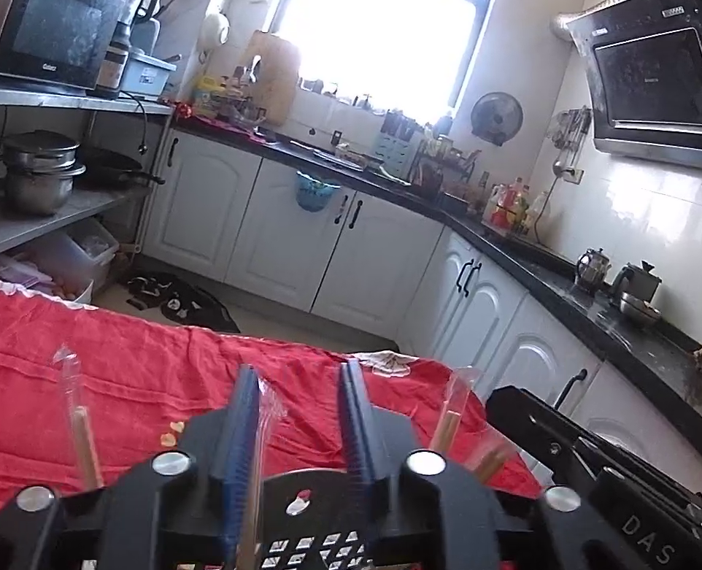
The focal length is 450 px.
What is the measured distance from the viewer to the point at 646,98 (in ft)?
4.25

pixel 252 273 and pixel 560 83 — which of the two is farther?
pixel 560 83

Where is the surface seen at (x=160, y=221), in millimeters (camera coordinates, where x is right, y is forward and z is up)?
(-836, 1856, 282)

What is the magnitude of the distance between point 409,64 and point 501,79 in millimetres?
539

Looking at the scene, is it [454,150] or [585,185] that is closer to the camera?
[585,185]

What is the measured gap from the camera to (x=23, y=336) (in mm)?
377

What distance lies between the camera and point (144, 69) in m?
1.36

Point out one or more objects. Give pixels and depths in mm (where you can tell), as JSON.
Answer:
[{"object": "wrapped chopstick", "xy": [253, 488]}, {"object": "black utensil basket", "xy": [294, 547], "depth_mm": 199}]

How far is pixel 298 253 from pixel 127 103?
971 millimetres

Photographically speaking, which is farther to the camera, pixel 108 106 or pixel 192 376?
pixel 108 106

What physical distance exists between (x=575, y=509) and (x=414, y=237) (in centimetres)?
190.3

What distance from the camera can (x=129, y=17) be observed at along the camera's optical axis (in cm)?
106.9

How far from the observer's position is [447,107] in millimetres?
2387

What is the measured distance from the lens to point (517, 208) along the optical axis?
208.9 centimetres

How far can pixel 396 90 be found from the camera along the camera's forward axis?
234.6 cm

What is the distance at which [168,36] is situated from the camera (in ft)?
5.87

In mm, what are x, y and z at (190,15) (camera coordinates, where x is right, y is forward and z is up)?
(-730, 1778, 1296)

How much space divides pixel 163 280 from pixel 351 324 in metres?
0.88
